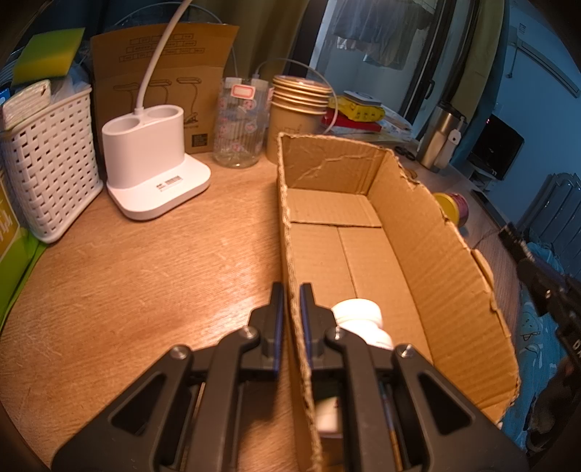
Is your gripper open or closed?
It looks open.

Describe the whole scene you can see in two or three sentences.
An open cardboard box with white items inside stands on a wooden table, with black gripper fingers in front of it. Behind it are a white lamp base, a clear plastic container, stacked paper cups and another cardboard box, with a white woven basket at the left. The background shows a dim room with curtains, a glass door or window and a blue wall.

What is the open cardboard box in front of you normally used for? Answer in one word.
Storage

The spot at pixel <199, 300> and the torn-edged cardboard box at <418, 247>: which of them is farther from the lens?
the torn-edged cardboard box at <418, 247>

